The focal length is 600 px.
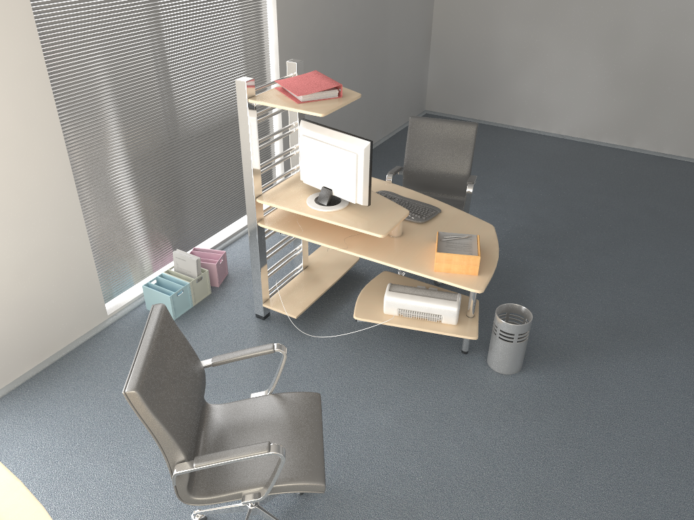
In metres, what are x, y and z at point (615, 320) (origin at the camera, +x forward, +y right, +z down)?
(4.00, 1.79, 0.40)

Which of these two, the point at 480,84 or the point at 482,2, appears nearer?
the point at 482,2

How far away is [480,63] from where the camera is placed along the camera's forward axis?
7.05 meters

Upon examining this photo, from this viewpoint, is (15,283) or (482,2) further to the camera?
(482,2)

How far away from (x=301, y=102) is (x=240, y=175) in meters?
1.81

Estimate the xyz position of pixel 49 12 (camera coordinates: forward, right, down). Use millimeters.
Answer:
(3068, -1520, -1264)

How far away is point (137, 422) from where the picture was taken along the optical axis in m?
3.19

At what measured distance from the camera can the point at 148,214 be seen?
406 centimetres

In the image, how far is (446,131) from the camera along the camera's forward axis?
4.24 m

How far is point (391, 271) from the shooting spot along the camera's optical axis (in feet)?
14.7

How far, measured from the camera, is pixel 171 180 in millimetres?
4158

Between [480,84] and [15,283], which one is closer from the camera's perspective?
[15,283]

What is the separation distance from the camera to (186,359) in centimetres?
237

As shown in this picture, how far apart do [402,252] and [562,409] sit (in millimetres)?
1233

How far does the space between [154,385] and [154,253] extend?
2.31m

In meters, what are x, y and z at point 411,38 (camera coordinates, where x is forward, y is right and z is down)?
(6.73, 0.72, -2.48)

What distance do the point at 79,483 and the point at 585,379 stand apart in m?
2.77

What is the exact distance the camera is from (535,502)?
2.80m

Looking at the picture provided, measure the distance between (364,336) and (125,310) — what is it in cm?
160

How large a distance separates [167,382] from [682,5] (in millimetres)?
6087

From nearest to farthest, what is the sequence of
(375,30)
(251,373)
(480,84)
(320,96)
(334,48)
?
1. (320,96)
2. (251,373)
3. (334,48)
4. (375,30)
5. (480,84)

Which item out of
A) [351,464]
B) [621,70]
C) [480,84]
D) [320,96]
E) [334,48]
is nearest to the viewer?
[351,464]

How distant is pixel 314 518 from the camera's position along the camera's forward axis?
2718mm
